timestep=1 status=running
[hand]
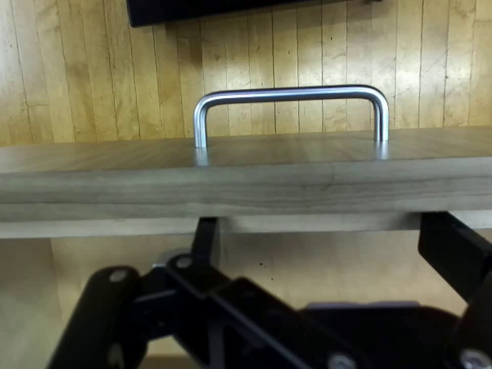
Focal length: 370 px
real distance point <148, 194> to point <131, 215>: 1.2 cm.
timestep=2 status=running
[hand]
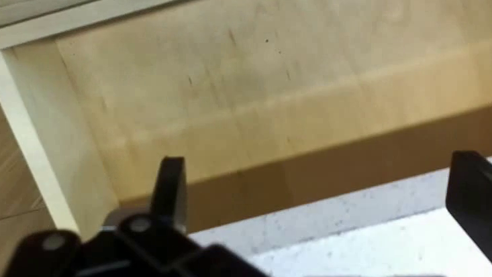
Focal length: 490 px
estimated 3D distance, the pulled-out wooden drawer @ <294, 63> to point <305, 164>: 8.4 cm.
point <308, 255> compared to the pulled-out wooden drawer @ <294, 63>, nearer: Point <308, 255>.
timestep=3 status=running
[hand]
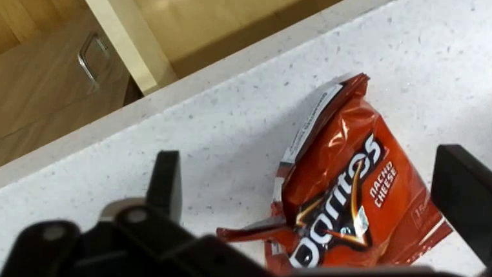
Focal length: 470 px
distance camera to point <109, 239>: 11.3 cm.
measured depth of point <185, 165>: 28.8 cm.
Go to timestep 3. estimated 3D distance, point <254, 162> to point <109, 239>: 18.5 cm.
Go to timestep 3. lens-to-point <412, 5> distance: 25.8 cm.
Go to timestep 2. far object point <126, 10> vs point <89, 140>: Point <89, 140>.
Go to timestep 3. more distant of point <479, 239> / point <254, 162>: Point <254, 162>.
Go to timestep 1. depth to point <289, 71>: 90.4 cm.
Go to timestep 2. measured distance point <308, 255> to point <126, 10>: 15.9 cm.
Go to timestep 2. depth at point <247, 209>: 41.1 cm.
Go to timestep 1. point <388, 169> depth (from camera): 14.1 cm.
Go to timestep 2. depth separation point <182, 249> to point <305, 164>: 29.8 cm.
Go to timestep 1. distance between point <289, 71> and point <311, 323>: 88.4 cm.
